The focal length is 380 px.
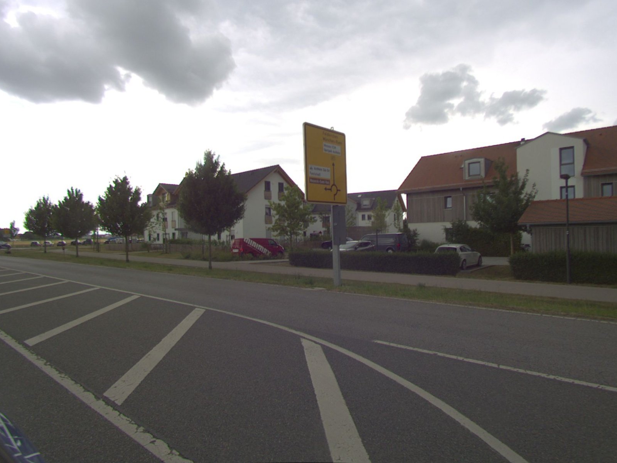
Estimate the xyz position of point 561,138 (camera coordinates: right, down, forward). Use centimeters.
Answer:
(1916, -685, 2921)

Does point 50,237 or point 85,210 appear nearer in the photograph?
point 85,210

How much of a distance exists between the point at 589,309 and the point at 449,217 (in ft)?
86.7

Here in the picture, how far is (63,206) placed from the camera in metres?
38.6

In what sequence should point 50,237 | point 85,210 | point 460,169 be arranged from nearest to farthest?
point 460,169 → point 85,210 → point 50,237

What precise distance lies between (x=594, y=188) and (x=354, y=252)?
1887 cm

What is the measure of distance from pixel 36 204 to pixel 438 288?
163 feet

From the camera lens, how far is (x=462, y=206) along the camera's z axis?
112 ft

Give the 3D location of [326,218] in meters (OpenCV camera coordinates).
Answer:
(3.05, -2.11, 66.14)

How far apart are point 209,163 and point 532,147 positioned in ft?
81.9

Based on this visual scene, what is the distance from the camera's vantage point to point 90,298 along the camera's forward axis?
32.2 ft

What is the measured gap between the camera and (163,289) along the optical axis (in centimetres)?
1144

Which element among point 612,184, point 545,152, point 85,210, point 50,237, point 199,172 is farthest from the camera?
point 50,237

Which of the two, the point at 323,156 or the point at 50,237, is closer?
the point at 323,156

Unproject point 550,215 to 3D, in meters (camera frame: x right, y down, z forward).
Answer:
(11.18, -0.71, 17.86)

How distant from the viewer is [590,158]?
2889cm

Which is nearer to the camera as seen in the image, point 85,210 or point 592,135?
point 592,135

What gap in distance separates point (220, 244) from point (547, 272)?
99.9 feet

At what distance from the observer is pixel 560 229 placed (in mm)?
17222

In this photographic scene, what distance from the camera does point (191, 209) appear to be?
72.1 ft

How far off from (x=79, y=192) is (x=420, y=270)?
3578 centimetres

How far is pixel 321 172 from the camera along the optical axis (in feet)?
46.6

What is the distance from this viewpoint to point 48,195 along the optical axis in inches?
1884
